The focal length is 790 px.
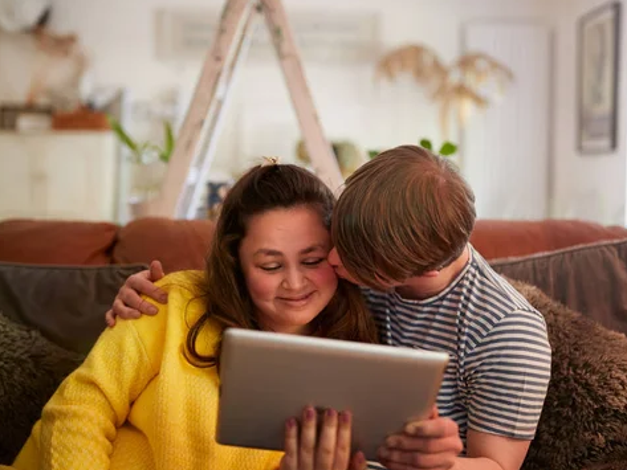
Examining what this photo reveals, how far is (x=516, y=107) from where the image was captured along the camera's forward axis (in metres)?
5.63

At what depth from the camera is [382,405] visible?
942 millimetres

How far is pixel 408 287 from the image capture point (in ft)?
4.32

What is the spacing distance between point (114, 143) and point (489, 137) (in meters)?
2.63

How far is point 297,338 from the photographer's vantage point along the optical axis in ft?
2.88

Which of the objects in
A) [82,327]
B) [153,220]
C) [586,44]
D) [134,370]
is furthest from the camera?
[586,44]

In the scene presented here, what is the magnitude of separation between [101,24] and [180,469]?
4.93 m

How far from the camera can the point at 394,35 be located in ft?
18.7

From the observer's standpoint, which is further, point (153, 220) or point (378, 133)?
point (378, 133)

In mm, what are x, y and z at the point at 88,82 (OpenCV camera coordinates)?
(-1571, -1063, 5503)

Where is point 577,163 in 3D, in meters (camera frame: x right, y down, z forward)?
(1.77, -0.48, 5.25)

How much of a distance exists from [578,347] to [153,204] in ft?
4.81

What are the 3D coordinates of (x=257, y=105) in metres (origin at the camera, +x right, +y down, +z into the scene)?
(-0.40, -0.93, 5.61)

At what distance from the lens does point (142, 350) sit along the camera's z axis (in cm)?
128

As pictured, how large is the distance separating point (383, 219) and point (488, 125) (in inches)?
188

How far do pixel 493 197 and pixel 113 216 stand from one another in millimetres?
2681

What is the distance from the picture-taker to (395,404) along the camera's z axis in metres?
0.94

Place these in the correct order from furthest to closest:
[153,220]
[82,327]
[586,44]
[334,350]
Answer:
[586,44]
[153,220]
[82,327]
[334,350]

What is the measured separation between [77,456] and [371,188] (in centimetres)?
61

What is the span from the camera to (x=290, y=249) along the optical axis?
127cm

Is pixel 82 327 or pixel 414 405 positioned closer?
pixel 414 405

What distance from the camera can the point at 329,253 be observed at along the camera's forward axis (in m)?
1.28
